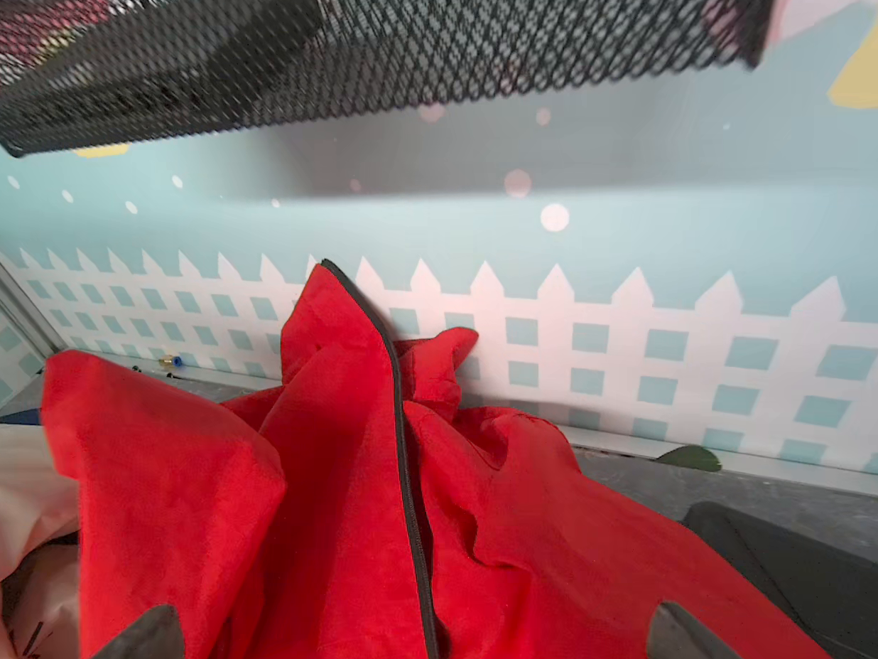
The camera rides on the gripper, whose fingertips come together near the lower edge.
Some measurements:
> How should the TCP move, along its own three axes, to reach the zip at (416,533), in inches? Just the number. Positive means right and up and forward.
(-0.1, -6.0, 7.3)
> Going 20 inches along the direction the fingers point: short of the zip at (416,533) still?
nope
